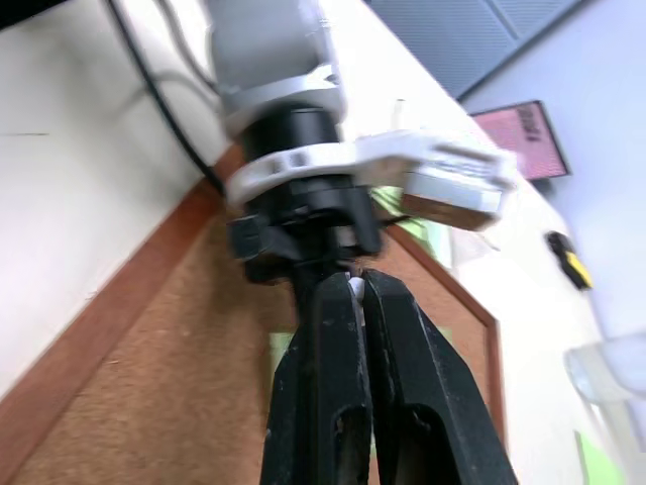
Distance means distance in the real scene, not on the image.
Q: The point at column 422, row 353 and the point at column 23, row 244: distance?
A: 17.1 centimetres
Q: Using depth, how far is the point at column 449, row 167 from the point at column 330, row 206?
A: 5.0 centimetres
Q: Please estimate how far the point at column 245, row 87 lies from the point at column 271, row 453.
A: 15.5 centimetres
Q: Need the closer of the point at column 245, row 87 and the point at column 271, row 453 to the camera.
A: the point at column 271, row 453
Q: Give the depth of the point at column 58, row 283 relative to the camera.
A: 16.6 centimetres
